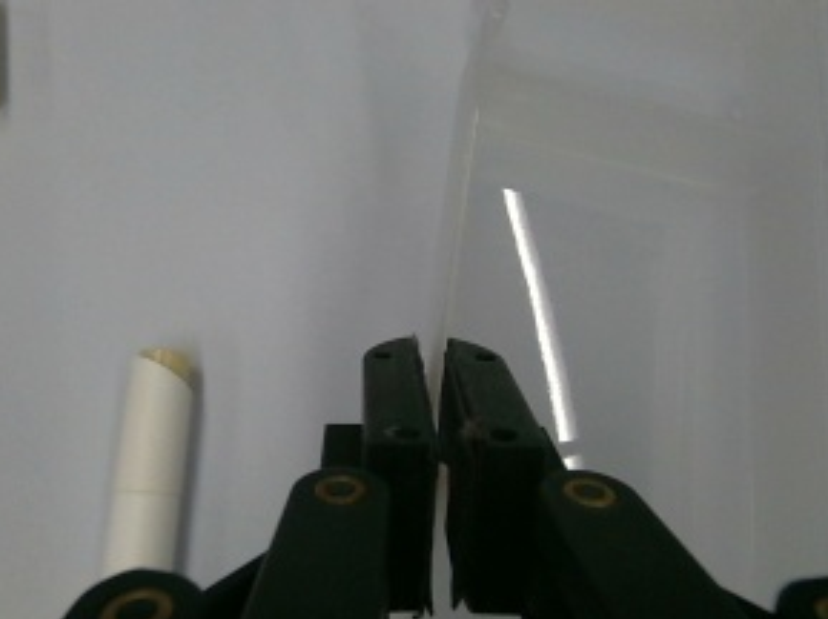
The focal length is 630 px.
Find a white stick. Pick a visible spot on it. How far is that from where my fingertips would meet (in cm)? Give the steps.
Where the fingertips would meet: pixel (415, 380), depth ~ 11.2 cm
White stick: pixel (150, 471), depth ~ 12.2 cm
Forward = object depth - fingertip depth = 12.2 - 11.2 = 1.0 cm
Right of the fingertips ~ -5.1 cm
Down from the fingertips ~ 1.8 cm
Total distance = sqrt(forward**2 + right**2 + down**2) = sqrt(1.0**2 + (-5.1)**2 + 1.8**2) = 5.5 cm
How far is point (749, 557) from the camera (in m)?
0.120
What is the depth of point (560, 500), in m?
0.066
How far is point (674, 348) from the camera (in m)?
0.132
